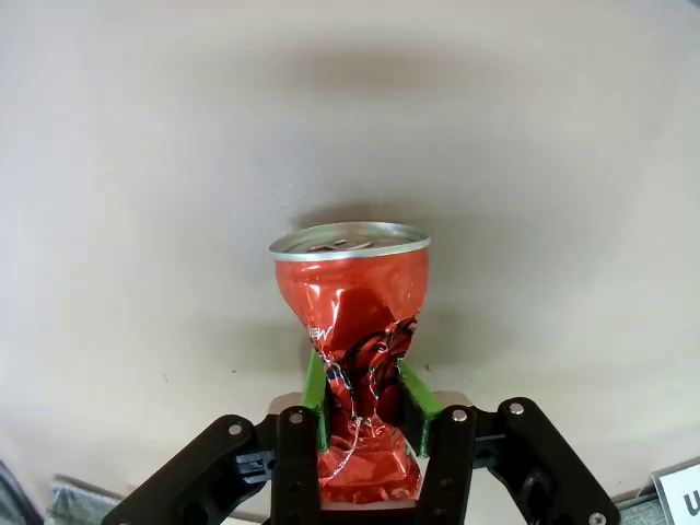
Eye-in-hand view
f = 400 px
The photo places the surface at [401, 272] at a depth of 0.121 meters.
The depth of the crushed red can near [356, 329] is 0.121 meters.
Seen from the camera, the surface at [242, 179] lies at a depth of 0.151 meters.
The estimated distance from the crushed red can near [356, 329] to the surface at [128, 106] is 0.132 meters.
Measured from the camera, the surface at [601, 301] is 0.166 meters away.
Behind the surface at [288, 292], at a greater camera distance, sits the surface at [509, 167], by 0.022 meters.
